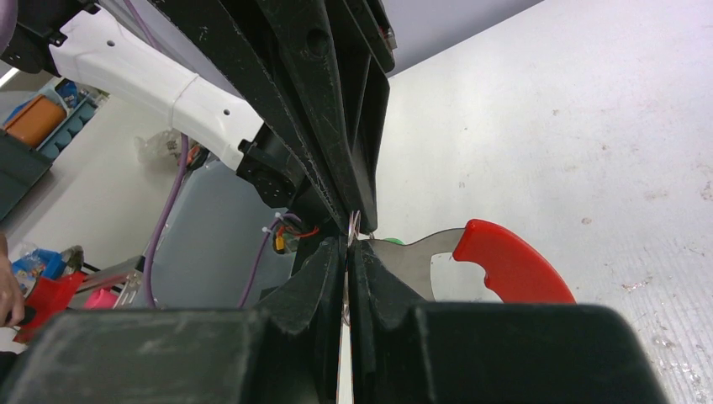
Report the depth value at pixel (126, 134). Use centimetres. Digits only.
256.1
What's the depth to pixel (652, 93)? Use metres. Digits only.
0.326
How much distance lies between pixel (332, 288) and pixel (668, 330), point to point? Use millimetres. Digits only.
246
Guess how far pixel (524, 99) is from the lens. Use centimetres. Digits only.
41.4
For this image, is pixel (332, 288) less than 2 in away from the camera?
no
